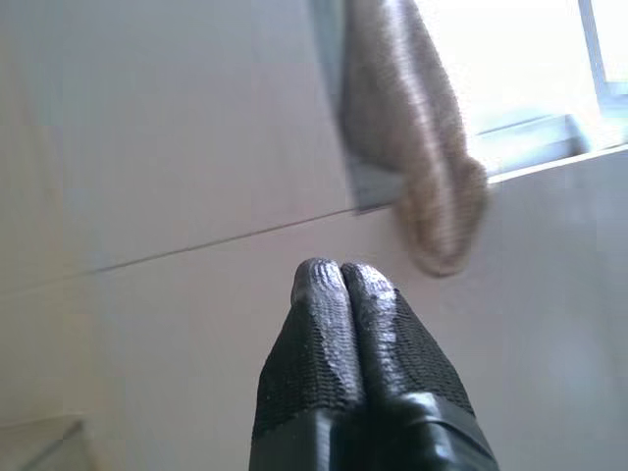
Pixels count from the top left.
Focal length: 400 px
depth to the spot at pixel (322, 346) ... 6.2 centimeters
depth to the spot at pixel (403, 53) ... 28.1 centimeters
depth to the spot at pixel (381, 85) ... 29.2 centimeters
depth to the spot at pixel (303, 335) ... 6.4 centimeters
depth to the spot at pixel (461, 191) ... 25.7 centimeters
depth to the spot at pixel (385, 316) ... 6.8 centimeters
